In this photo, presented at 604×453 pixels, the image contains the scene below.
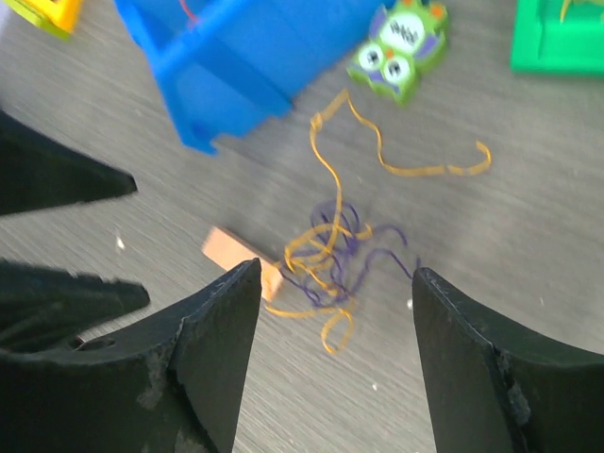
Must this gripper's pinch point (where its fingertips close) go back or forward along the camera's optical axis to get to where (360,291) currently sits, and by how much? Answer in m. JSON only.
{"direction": "forward", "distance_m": 0.139}

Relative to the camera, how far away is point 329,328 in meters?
0.296

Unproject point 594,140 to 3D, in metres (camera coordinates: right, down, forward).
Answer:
(0.179, -0.053, 0.232)

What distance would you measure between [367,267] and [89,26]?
0.403 m

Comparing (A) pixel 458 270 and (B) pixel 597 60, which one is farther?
(A) pixel 458 270

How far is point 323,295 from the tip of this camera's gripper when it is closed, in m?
0.156

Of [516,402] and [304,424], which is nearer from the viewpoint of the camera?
[516,402]

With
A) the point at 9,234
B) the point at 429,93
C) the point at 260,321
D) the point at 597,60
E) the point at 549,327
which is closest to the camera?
the point at 597,60

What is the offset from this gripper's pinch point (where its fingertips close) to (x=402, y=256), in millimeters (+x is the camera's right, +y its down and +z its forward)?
(58, 3, 129)

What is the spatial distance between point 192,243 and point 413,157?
200 millimetres

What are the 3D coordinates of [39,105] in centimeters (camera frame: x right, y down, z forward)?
(-28.9, -13.4, 48.0)

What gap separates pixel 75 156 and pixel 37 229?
286 mm

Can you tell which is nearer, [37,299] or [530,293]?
[37,299]

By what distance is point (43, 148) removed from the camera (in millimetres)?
212

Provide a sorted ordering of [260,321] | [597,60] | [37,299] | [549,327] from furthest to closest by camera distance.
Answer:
[260,321]
[549,327]
[597,60]
[37,299]

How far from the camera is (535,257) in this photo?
24.0 centimetres

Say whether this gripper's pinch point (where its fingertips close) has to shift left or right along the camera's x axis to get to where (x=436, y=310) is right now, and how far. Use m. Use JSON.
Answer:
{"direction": "right", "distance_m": 0.025}

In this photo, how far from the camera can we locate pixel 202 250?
355mm

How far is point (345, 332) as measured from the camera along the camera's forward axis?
290 millimetres

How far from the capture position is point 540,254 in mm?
239

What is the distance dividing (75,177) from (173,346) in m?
0.183

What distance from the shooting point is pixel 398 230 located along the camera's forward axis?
28.1cm

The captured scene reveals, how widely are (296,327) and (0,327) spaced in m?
0.183

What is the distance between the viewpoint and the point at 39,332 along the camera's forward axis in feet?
0.592

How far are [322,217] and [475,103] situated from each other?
0.441 ft

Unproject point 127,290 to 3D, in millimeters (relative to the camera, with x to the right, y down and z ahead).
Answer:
(-78, 29, 193)

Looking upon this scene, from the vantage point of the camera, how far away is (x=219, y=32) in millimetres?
236
